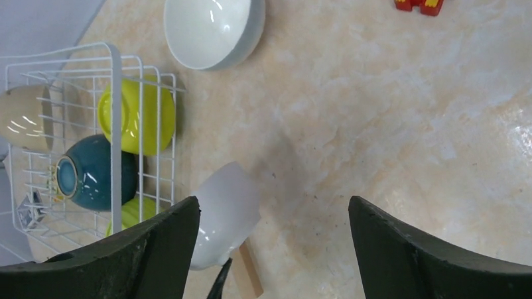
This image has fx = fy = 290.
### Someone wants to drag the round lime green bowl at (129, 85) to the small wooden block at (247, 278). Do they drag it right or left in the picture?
right

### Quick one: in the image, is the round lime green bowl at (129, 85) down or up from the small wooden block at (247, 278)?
up

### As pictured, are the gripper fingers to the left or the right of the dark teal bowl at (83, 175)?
right

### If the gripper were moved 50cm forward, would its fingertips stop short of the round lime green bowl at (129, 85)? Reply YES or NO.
NO

